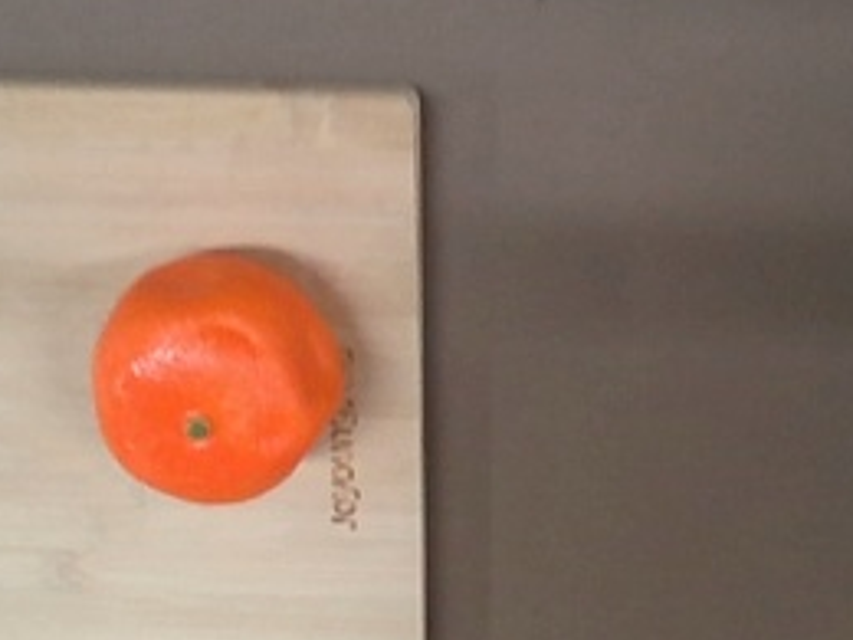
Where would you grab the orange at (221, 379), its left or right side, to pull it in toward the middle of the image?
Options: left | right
right

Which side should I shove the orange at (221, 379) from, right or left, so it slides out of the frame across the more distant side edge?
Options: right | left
left

